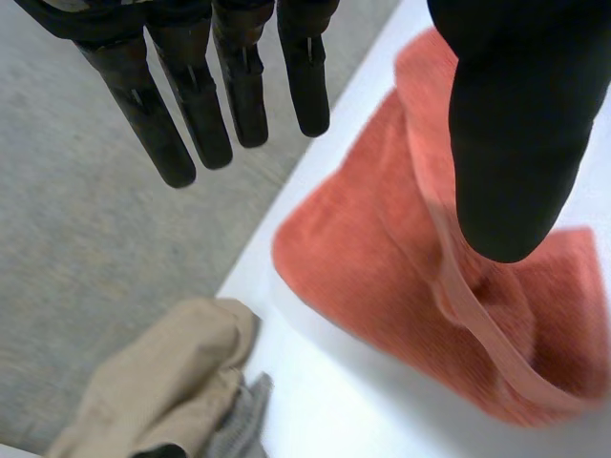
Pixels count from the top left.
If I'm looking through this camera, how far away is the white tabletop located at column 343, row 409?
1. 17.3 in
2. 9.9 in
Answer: 2
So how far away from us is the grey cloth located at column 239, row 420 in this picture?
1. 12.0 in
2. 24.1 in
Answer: 1
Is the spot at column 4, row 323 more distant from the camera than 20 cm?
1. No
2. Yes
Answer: 2
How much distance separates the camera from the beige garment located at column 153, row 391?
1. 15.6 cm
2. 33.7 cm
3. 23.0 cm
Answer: 2
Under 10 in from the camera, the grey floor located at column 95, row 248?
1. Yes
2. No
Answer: 2
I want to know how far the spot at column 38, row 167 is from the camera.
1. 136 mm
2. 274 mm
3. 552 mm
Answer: 3
